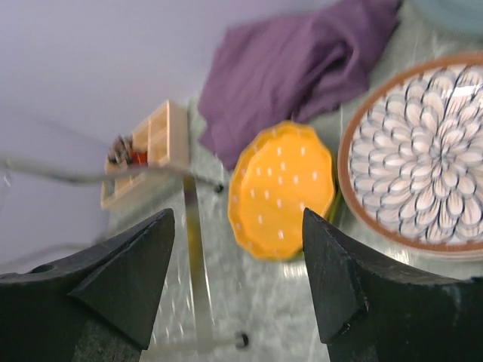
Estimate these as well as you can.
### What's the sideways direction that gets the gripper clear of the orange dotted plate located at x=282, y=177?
Left

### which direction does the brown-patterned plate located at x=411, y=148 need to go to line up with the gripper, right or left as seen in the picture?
Left

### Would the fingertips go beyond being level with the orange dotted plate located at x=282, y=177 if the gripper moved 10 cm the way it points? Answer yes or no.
No

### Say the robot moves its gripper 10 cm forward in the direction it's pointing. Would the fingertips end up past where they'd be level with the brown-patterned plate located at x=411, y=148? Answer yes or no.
No

